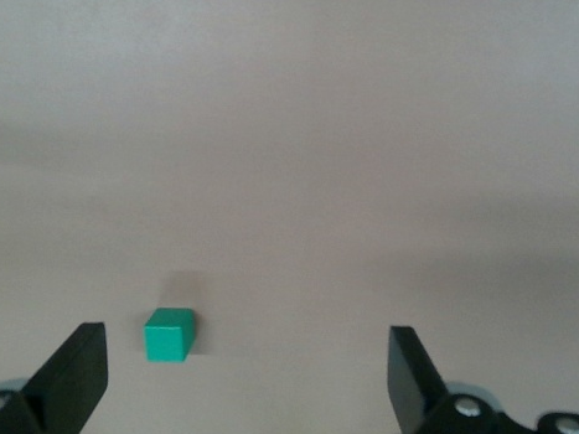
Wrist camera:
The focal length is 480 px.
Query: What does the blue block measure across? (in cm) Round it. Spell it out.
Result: Six centimetres
